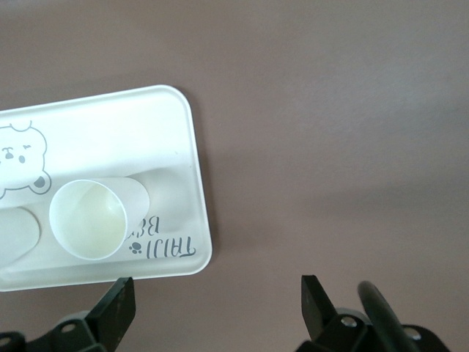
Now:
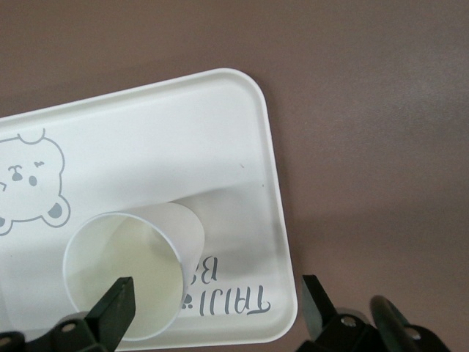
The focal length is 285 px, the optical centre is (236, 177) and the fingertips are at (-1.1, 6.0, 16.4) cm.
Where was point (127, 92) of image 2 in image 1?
[95, 98]
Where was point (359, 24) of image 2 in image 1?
[258, 57]
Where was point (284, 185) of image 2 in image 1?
[205, 167]
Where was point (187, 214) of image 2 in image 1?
[138, 186]
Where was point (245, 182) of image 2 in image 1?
[178, 164]
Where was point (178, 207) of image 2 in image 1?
[131, 181]
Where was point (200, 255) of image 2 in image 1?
[145, 214]
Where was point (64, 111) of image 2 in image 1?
[47, 108]
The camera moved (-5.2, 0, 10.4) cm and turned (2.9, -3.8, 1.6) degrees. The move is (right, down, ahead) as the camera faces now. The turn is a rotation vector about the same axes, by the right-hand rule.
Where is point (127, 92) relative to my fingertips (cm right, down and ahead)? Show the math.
Match in image 1: (95, 98)
Lens distortion: small
With the camera's turn undone = (95, 98) rotated by (-2.9, 3.8, -1.6) degrees = (117, 119)
Disparity in y = 119 - 92 = 27 px
Pixels from centre = 119 - 177 = -58 px
Depth = (focal length × move down - pixels from centre × move ahead) / disparity = (285 × 0 - (-58) × 10.4) / 27 = (0 - (-603.2)) / 27 = 603.2 / 27 = 22.3 cm
Right of the camera = (x - centre x) × depth / focal length = (127 - 236) × 22.3 / 285 = -8.5 cm
Down from the camera = (y - centre y) × depth / focal length = (92 - 177) × 22.3 / 285 = -6.7 cm
From the fingertips = (right, down, depth) - fingertips = (-8.5, -6.7, 22.3) - (-1.1, 6.0, 16.4) = (-7.4, -12.7, 5.9) cm
Is that point where the fingertips would close? no
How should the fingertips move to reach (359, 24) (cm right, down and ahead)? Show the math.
Match in image 1: (258, 57)
Lens distortion: small
With the camera's turn undone = (258, 57) rotated by (-2.9, 3.8, -1.6) degrees = (273, 72)
Disparity in x = 273 - 359 = -86 px
Pixels from centre = 273 - 236 = 37 px
Depth = (focal length × move right - pixels from centre × move ahead) / disparity = (285 × (-5.2) - 37 × 10.4) / (-86) = (-1482 - 384.8) / (-86) = -1866.8 / (-86) = 21.7 cm
Right of the camera ≈ 9.5 cm
Down from the camera ≈ -11.8 cm
From the fingertips = (right, down, depth) - fingertips = (9.5, -11.8, 21.7) - (-1.1, 6.0, 16.4) = (10.6, -17.8, 5.3) cm
Is that point where the fingertips would close? no
